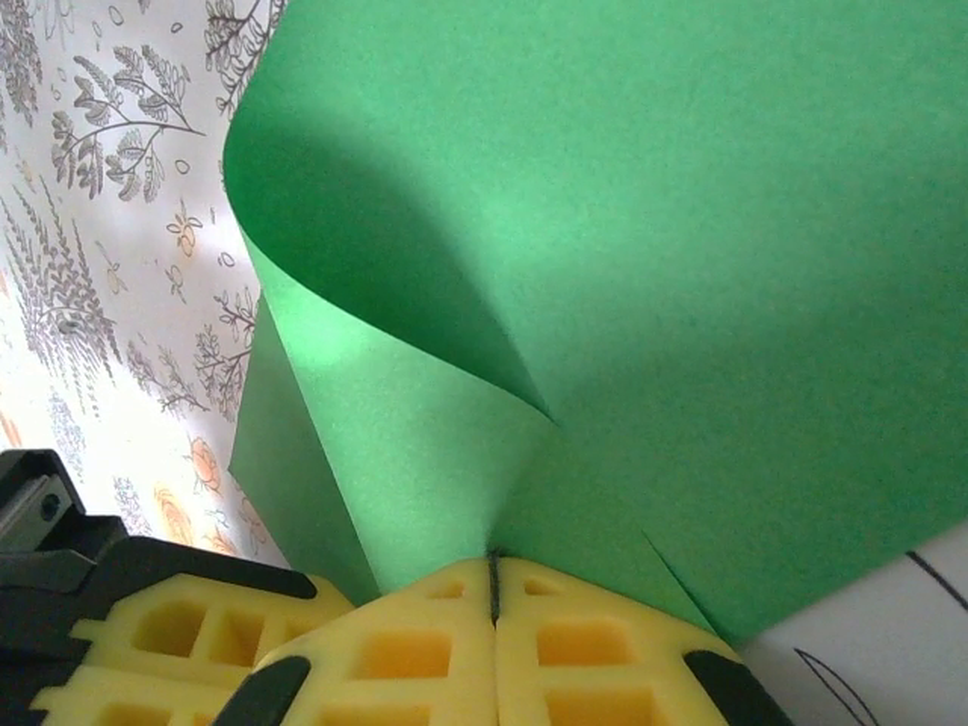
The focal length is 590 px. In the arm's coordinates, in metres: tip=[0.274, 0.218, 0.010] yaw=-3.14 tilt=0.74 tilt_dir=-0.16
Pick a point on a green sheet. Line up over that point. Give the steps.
Green sheet: pixel (613, 265)
Spot straight below the gripper: (496, 587)
Gap right in the picture ≈ 0.019 m
Gap up in the picture ≈ 0.053 m
Picture right, in the arm's axes = (cos(yaw), sin(yaw)) = (cos(-3.14), sin(-3.14)) = (-1.000, -0.002)
Picture up, in the arm's axes = (-sin(yaw), cos(yaw)) = (0.002, -1.000)
Move = gap right × picture right + gap up × picture up = 0.019 × (-1.000, -0.002) + 0.053 × (0.002, -1.000) = (-0.019, -0.053) m
Goal = tip + move = (0.274, 0.218) + (-0.019, -0.053) = (0.255, 0.165) m
Distance to move = √((-0.019)² + (-0.053)²) = 0.056 m
Lined up already (within 0.02 m)? 0.056 ≥ 0.02, so no
